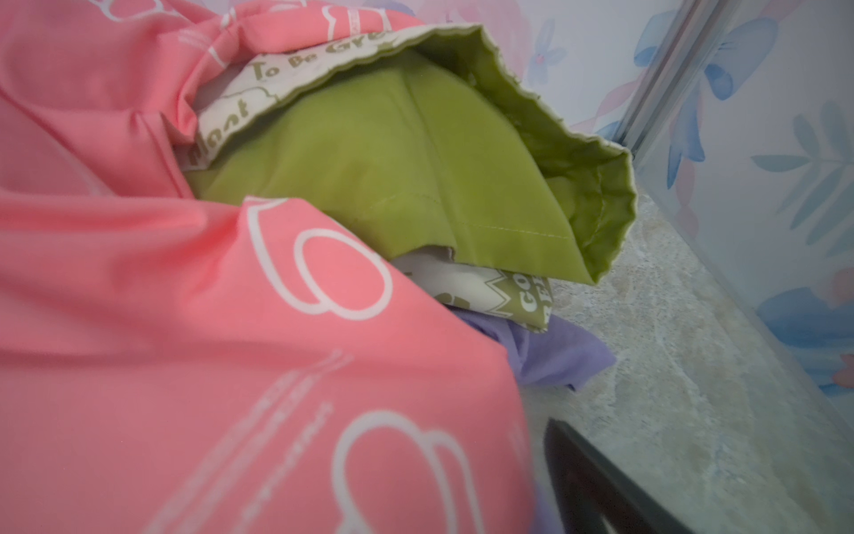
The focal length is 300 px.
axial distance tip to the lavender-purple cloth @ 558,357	6.2 cm.
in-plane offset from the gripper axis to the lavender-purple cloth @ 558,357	8.6 cm right; 2.7 cm down.
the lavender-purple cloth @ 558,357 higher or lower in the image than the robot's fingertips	Higher.
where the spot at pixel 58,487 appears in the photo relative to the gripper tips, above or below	Below.
